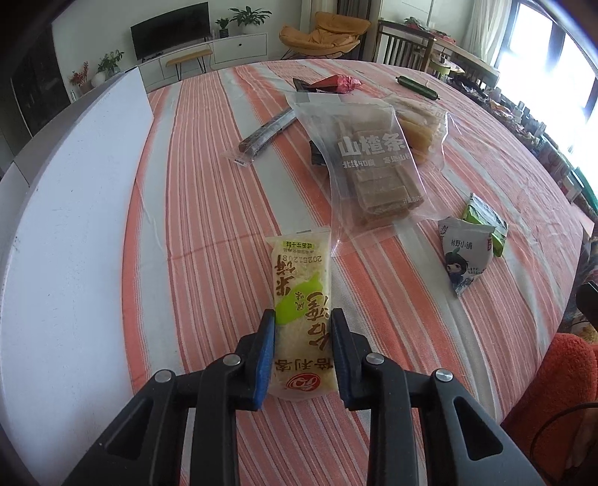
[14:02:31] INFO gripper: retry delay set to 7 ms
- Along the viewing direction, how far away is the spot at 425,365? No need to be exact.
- 12 centimeters.
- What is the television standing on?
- The television is standing on a low white cabinet.
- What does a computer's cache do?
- It keeps often-used data close at hand so that it can be read faster.
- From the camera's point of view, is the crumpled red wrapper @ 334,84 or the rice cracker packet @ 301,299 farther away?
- The crumpled red wrapper.
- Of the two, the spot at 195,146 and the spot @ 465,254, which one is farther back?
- The spot at 195,146.
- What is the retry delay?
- The retry delay is 7 ms.
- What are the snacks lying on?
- They are lying on a table covered with a striped cloth.
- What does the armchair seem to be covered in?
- It seems to be covered in leather or something similar.
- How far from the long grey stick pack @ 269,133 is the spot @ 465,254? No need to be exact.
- 20 centimeters.
